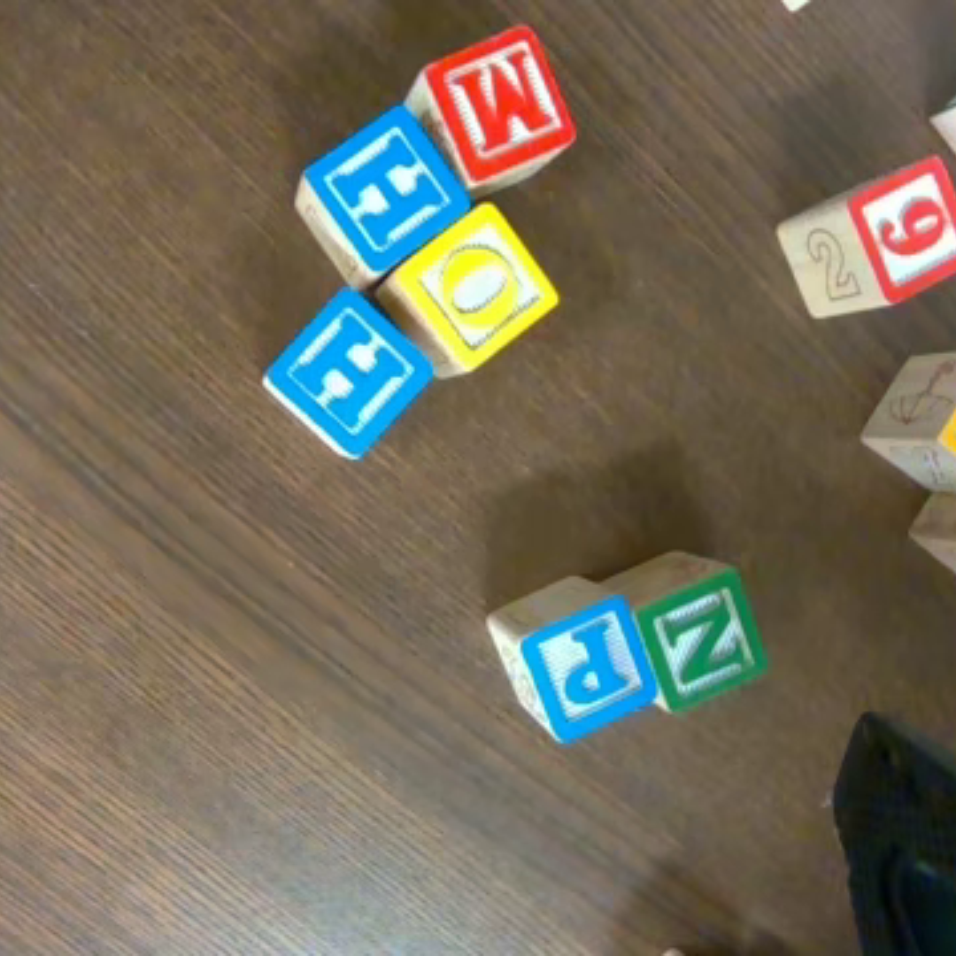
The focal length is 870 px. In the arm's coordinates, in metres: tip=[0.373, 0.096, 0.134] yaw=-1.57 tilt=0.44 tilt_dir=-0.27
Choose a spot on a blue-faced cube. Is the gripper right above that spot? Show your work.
Blue-faced cube: at (349, 375)
Spot straight below the gripper: (289, 587)
Offset right in the image ≈ 0.012 m
Offset up in the image ≈ 0.055 m
Image right, in the arm's axes = (cos(yaw), sin(yaw)) = (cos(-1.57), sin(-1.57)) = (0.001, -1.000)
Image up, in the arm's axes = (-sin(yaw), cos(yaw)) = (1.000, 0.001)
Move = offset right * image right + offset up * image up = 0.012 * (0.001, -1.000) + 0.055 * (1.000, 0.001) = (0.055, -0.012) m
Goal = tip + move = (0.373, 0.096) + (0.055, -0.012) = (0.428, 0.084) m
Length of the move = sqrt(0.055^2 + (-0.012)^2) = 0.056 m
Lined up (within 0.02 m)? 0.056 >= 0.02, so no
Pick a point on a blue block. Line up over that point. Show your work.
Blue block: at (585, 654)
Spot straight below the gripper: (289, 587)
Offset right in the image ≈ 0.073 m
Offset up in the image ≈ -0.013 m
Image right, in the arm's axes = (cos(yaw), sin(yaw)) = (cos(-1.57), sin(-1.57)) = (0.001, -1.000)
Image up, in the arm's axes = (-sin(yaw), cos(yaw)) = (1.000, 0.001)
Move = offset right * image right + offset up * image up = 0.073 * (0.001, -1.000) + (-0.013) * (1.000, 0.001) = (-0.013, -0.073) m
Goal = tip + move = (0.373, 0.096) + (-0.013, -0.073) = (0.360, 0.023) m
Length of the move = sqrt((-0.013)^2 + (-0.073)^2) = 0.074 m
Lined up to begin with (within 0.02 m)? 0.074 >= 0.02, so no
